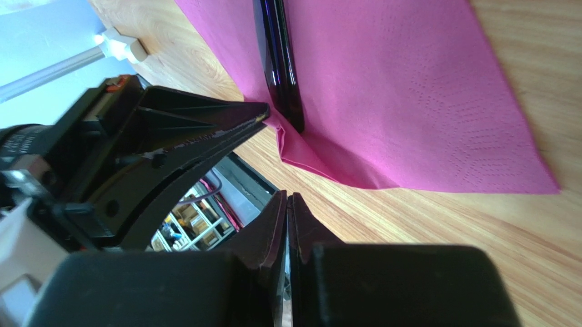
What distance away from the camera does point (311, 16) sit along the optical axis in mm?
135

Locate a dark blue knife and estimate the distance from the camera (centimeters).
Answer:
[280, 61], 17.3 centimeters

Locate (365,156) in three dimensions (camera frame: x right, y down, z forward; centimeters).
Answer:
(4.6, -0.4, 17.3)

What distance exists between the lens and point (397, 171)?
6.24 inches

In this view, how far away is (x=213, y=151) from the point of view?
178 millimetres

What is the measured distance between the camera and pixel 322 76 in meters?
0.158

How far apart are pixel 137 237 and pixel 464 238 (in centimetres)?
17.1

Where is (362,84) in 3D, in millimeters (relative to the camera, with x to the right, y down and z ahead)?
(36, -37, 138)

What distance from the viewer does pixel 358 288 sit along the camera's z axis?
0.031 metres

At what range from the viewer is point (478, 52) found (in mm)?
90

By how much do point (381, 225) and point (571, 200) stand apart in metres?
0.127

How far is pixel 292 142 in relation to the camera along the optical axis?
0.630 ft

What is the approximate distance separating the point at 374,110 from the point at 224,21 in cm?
12.8

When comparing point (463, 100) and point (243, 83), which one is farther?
point (243, 83)

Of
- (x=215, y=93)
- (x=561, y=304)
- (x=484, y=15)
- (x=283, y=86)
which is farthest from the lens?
(x=215, y=93)

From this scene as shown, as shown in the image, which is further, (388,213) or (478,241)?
(388,213)

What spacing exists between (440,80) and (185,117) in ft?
0.456

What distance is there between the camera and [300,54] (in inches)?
6.31
